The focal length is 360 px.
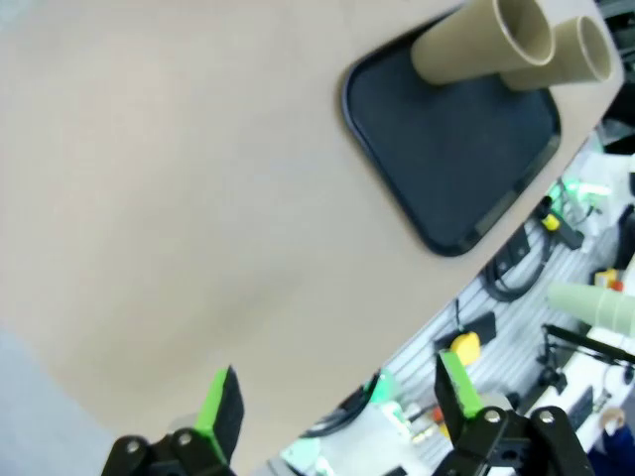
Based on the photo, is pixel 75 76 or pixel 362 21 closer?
pixel 75 76

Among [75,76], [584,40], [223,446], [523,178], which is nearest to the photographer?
[223,446]

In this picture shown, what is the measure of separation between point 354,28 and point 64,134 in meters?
0.330

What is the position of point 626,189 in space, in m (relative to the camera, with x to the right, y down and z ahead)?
(0.696, -0.122, 0.589)

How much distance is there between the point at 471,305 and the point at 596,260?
0.511 meters

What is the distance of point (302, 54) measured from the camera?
1.136 ft

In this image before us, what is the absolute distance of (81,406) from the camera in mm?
321

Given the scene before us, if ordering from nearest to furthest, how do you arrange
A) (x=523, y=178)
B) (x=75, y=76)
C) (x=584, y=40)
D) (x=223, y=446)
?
(x=223, y=446)
(x=75, y=76)
(x=584, y=40)
(x=523, y=178)

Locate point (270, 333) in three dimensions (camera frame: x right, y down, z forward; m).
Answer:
(-0.049, 0.096, 0.379)

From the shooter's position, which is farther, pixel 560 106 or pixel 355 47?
pixel 560 106

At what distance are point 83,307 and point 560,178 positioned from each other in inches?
35.64

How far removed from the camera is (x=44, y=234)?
290mm

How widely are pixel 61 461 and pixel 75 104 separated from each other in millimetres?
431

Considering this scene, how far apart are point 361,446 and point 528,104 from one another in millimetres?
586

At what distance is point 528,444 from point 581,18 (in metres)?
0.458

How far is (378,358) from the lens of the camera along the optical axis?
16.77 inches

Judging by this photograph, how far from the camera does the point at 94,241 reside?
1.016ft

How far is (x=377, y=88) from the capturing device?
375 millimetres

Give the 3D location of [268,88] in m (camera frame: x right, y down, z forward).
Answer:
(-0.049, -0.157, 0.342)

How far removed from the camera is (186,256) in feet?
1.119

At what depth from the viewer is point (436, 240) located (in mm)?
426

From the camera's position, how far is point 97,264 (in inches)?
12.32
